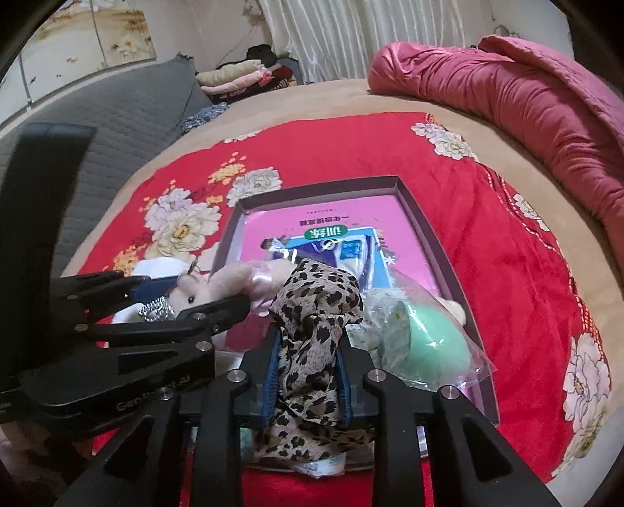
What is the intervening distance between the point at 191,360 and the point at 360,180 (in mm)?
291

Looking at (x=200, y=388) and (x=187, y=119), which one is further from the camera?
(x=187, y=119)

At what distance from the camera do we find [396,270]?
0.744 feet

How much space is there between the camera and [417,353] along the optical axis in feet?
0.325

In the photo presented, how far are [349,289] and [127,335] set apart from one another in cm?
10.4

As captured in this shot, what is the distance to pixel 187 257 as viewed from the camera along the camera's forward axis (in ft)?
1.024

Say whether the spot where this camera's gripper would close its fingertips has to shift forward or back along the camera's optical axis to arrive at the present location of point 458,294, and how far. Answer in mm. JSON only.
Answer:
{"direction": "forward", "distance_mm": 42}

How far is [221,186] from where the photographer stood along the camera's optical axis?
1.456 ft

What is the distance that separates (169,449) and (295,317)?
7.5 cm

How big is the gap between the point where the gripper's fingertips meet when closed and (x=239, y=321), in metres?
0.047

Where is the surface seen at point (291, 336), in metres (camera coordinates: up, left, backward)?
(-0.031, 0.007, -0.105)

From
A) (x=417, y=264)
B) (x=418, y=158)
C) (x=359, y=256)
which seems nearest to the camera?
(x=359, y=256)

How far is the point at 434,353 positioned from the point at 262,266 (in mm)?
114

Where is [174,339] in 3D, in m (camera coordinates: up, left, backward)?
(-0.032, 0.060, -0.092)

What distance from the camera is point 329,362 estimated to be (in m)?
0.090

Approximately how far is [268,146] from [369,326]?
1.663 feet

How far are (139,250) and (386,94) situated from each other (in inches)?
41.50

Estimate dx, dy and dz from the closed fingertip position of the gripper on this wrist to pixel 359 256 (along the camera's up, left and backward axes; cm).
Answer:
(4.5, -4.4, -7.7)

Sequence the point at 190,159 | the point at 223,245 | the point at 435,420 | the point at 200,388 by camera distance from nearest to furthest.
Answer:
the point at 435,420
the point at 200,388
the point at 223,245
the point at 190,159

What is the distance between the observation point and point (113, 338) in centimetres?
7.3

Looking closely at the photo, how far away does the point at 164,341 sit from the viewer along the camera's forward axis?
3.51 inches

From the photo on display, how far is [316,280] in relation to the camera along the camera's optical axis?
4.54 inches

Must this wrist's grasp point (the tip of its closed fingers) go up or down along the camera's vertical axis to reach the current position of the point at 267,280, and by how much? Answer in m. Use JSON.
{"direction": "up", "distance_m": 0.028}

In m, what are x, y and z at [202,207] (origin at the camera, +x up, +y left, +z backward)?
(0.112, 0.198, -0.412)

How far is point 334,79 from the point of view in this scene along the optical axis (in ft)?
6.674

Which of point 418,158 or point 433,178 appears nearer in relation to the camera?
point 433,178

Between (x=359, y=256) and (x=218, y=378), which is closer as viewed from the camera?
(x=218, y=378)
